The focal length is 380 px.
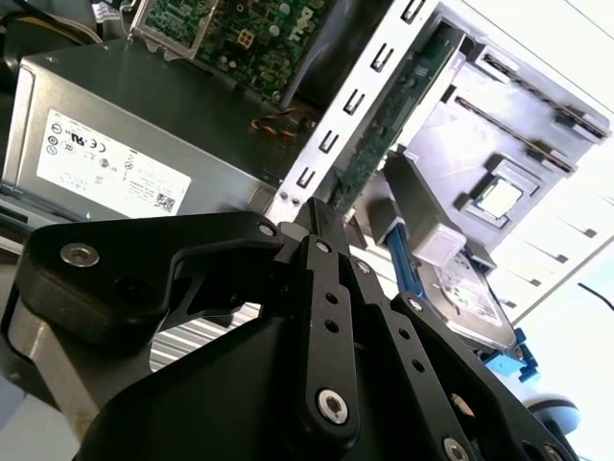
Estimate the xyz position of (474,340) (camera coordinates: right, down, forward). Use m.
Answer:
(0.126, 0.083, 0.283)

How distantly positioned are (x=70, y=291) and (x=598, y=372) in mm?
2353

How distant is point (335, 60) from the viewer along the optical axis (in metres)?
0.180

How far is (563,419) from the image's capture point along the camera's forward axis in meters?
2.001

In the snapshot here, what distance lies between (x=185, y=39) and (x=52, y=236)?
0.279 m

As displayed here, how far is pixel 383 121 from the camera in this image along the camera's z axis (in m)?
0.304

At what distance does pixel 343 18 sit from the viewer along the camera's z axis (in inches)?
6.74

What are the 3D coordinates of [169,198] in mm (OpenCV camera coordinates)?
(-79, -18, 219)

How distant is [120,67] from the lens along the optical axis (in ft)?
0.759

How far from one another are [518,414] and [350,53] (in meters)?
0.158

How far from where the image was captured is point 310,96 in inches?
7.59

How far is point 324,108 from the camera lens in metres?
0.195

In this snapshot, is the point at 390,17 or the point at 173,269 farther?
the point at 390,17

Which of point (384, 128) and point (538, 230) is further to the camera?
point (538, 230)

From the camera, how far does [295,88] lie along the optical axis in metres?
0.187

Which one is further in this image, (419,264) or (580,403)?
(580,403)

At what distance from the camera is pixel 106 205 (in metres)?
0.222

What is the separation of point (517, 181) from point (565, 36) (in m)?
0.125

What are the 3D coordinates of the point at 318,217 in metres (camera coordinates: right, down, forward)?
(0.005, -0.005, 0.147)

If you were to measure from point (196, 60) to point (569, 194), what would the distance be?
383 mm

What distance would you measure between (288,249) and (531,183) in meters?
0.337

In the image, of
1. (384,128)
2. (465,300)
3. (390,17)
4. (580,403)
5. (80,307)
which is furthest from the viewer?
(580,403)

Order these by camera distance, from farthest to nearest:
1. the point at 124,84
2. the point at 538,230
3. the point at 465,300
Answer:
the point at 538,230 > the point at 465,300 > the point at 124,84
